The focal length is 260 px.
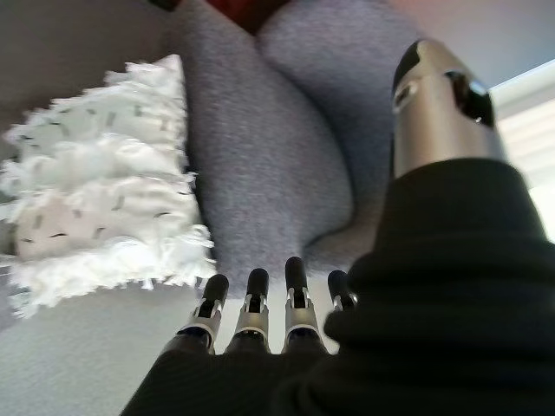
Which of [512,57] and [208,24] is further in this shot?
[512,57]

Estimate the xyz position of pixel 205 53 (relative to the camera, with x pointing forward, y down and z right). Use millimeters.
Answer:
(511, -305, -127)

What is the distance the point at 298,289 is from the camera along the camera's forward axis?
4.21 inches

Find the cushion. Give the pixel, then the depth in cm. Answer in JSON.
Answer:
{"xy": [104, 217], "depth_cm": 41.1}

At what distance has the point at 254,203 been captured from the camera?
0.464 metres

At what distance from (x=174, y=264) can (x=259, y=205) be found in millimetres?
168

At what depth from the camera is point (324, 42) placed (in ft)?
2.186

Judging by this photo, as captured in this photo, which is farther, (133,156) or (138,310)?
(138,310)

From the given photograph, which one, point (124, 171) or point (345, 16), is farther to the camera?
point (345, 16)

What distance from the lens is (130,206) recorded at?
1.322 ft

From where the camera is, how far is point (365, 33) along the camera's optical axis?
0.667 metres

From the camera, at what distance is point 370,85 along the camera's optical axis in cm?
78.9

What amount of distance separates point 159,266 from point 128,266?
0.176 feet

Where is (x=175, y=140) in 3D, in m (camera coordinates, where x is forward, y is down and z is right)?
(0.424, -0.114, -0.152)

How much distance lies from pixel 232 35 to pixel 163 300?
62.3 cm

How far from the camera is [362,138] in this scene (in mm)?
880

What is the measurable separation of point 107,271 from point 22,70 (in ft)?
1.838

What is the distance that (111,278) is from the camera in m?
0.448
